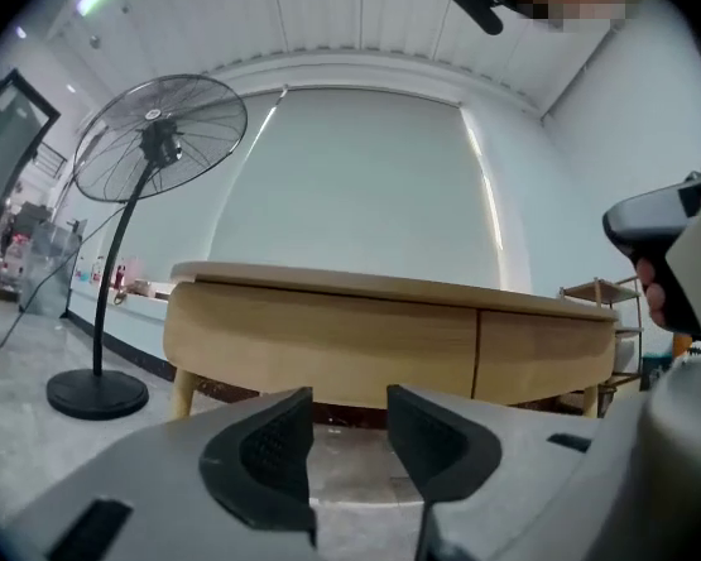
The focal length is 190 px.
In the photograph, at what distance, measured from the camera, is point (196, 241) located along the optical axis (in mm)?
1007

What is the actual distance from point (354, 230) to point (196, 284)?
895 millimetres

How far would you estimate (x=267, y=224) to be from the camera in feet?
3.375

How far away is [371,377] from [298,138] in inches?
63.20

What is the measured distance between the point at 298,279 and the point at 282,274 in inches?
0.69

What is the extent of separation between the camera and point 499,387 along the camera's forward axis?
0.557 ft

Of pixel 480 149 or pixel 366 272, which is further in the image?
pixel 480 149

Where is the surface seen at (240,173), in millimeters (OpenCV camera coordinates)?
(-761, -756, 1134)

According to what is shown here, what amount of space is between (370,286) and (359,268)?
2.616ft

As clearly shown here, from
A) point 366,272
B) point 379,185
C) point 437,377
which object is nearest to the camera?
point 437,377

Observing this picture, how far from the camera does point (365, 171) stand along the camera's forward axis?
1.128m

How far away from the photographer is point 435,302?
0.182m

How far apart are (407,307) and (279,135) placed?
1.659 m

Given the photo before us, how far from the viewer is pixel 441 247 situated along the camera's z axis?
1.008m

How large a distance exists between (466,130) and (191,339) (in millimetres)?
2180

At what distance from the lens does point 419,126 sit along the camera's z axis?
1274 mm

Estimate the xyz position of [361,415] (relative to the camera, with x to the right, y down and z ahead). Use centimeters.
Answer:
(4.3, 50.0, 60.9)

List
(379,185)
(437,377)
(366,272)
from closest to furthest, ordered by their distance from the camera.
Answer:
(437,377) < (366,272) < (379,185)

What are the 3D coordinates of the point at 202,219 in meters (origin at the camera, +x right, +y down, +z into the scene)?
(-0.969, -0.418, 1.046)

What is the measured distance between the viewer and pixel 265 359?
7.08 inches

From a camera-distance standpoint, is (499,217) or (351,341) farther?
(499,217)

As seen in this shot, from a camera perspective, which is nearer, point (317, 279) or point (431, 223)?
point (317, 279)

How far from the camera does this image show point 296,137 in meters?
1.219
